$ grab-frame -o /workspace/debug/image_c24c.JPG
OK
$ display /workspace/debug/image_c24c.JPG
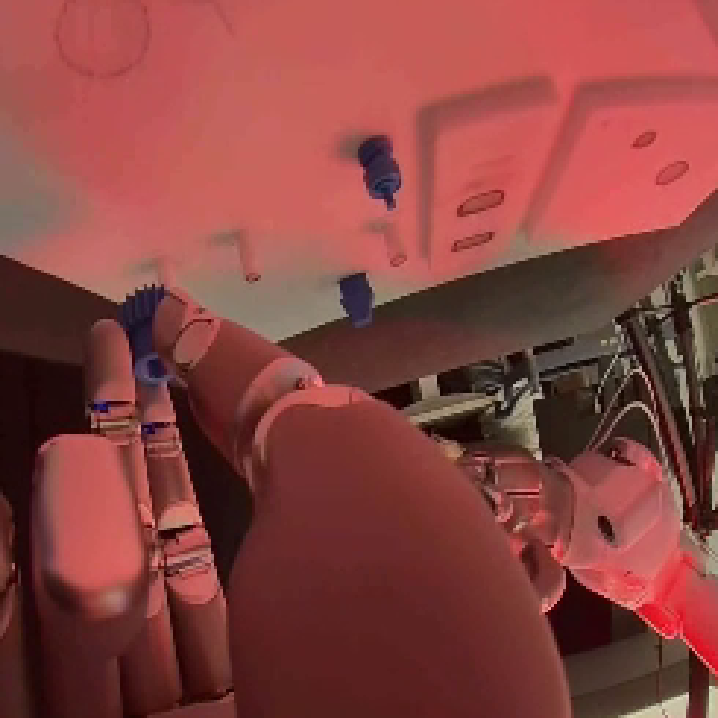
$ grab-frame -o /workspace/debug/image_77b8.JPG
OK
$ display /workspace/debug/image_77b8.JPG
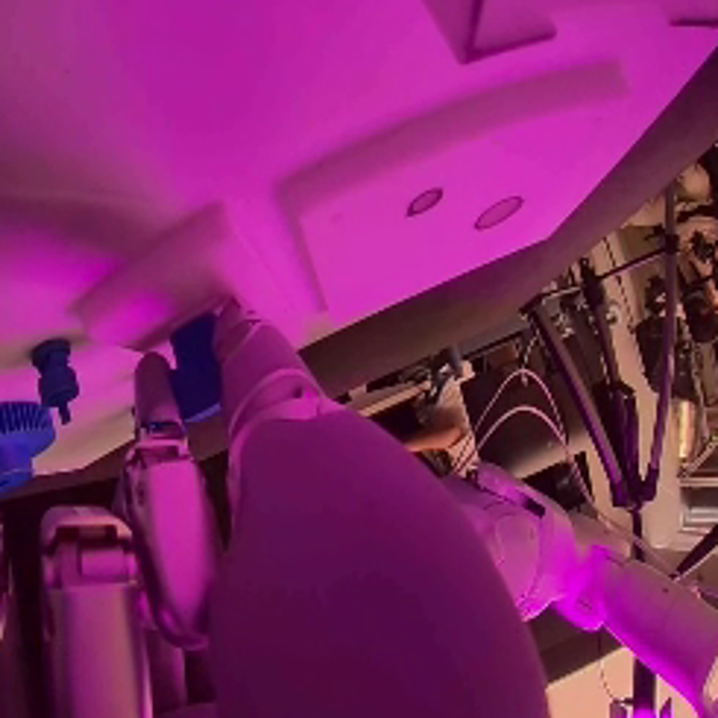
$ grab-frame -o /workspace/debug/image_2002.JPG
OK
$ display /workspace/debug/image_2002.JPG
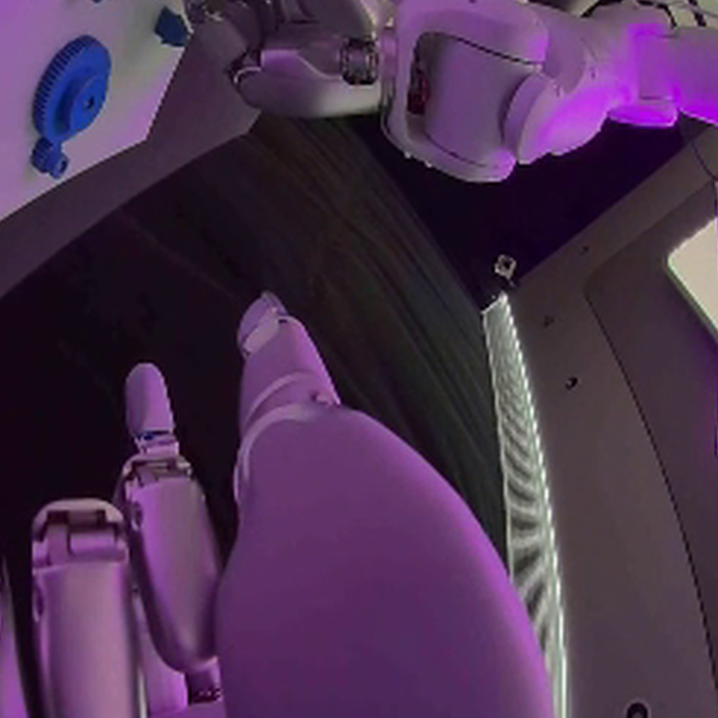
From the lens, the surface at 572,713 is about 97.7cm away.
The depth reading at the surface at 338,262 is 134.9cm.
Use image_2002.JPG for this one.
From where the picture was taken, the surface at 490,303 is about 315.2cm away.
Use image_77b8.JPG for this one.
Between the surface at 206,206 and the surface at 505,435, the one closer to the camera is the surface at 206,206.
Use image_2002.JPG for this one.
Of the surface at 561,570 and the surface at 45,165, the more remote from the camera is the surface at 561,570.
